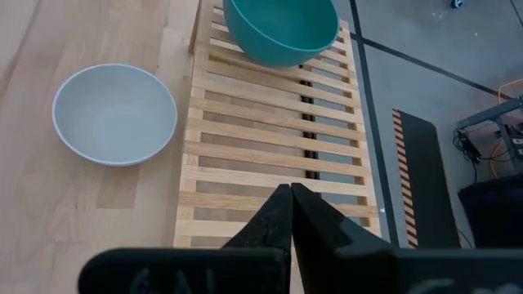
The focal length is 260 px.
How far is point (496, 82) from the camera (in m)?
3.04
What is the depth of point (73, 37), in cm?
43.4
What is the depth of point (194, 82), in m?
0.31
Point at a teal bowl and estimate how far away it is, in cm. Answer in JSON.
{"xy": [283, 29], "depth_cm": 34.9}
